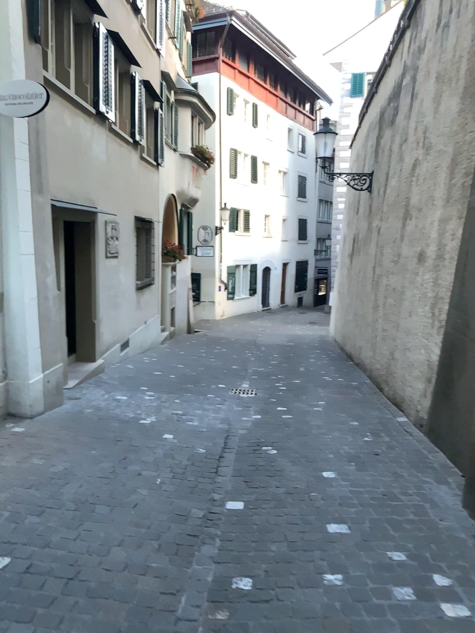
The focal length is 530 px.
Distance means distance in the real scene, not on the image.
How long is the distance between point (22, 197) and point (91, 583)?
3.41 meters

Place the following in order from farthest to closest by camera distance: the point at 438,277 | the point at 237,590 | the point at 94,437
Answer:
the point at 438,277 > the point at 94,437 > the point at 237,590

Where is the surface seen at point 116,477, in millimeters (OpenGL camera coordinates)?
(-783, -1092, -3436)

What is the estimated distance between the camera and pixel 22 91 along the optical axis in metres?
4.39

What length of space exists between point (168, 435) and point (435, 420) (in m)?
2.22

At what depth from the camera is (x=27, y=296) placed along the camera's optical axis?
15.4 ft

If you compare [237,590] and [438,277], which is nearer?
[237,590]

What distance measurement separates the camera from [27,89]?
4.45 meters

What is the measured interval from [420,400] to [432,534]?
1995 millimetres

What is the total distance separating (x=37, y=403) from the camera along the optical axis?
475cm

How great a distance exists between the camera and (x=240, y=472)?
3672mm

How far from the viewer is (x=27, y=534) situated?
2600 millimetres

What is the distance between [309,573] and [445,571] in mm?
621

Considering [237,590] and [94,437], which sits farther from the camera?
[94,437]

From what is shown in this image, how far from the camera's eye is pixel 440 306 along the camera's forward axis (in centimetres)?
450

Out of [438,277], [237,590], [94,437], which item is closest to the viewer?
[237,590]

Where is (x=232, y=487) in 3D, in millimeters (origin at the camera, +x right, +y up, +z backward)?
(-26, -1143, -3396)

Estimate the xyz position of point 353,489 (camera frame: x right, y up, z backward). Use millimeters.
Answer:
(745, -1144, -3352)

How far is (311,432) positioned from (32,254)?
9.79ft

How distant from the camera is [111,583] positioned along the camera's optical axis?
88.4 inches

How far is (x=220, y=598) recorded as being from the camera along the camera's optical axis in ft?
7.16

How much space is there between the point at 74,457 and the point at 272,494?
146 cm
